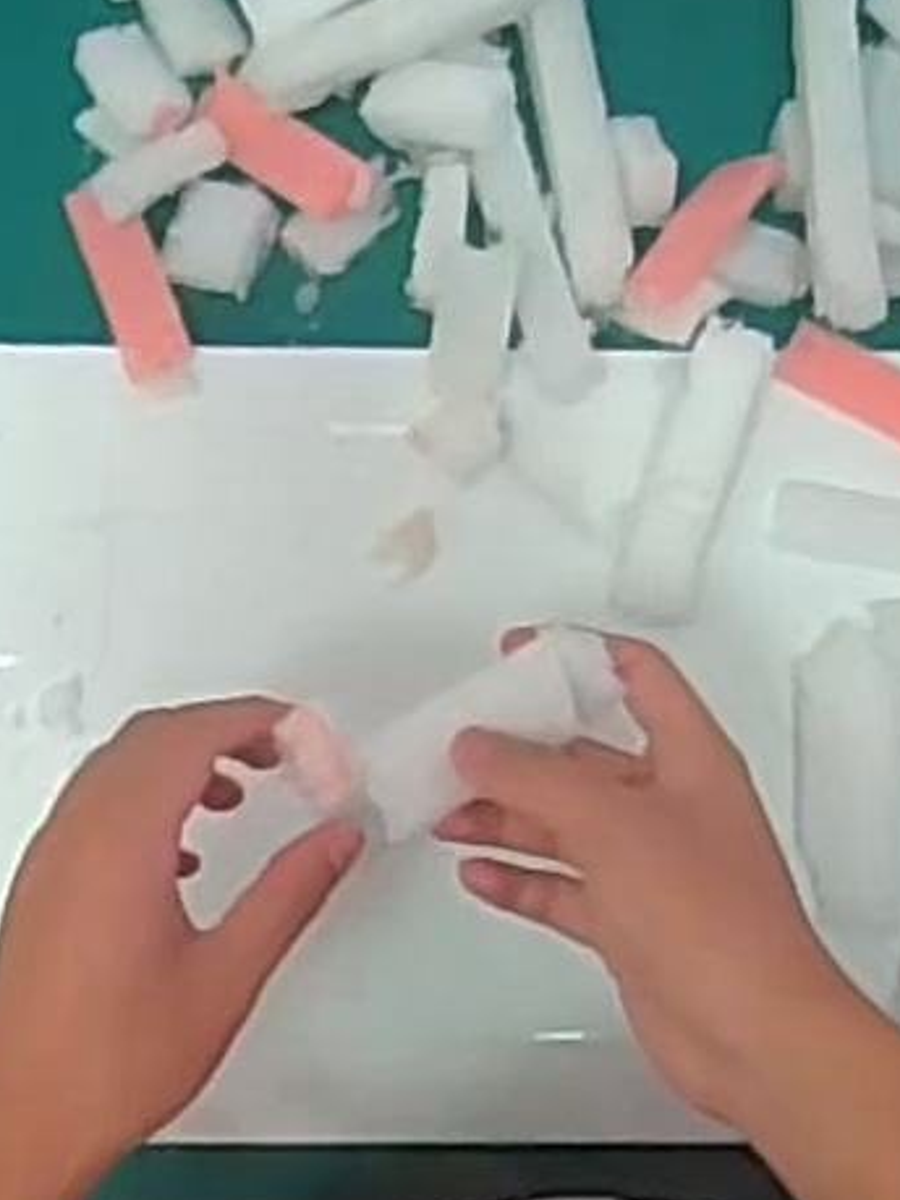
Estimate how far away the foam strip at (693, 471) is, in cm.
68.2
